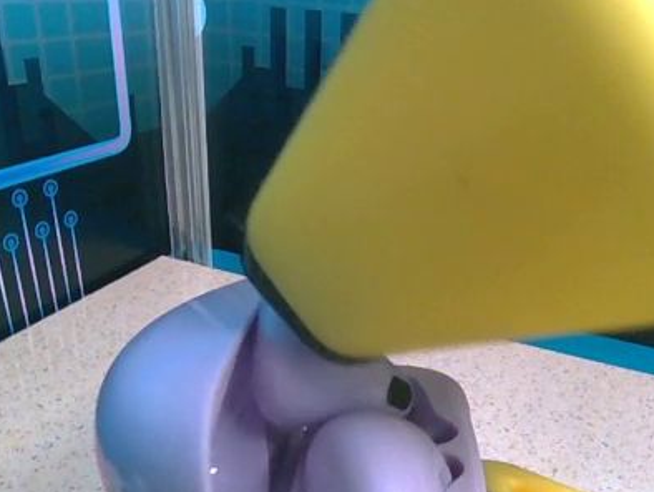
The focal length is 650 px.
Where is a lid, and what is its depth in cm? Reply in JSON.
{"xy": [183, 437], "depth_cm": 5.0}
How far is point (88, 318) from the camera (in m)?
0.662
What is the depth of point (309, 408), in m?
0.062
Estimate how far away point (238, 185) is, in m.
0.810
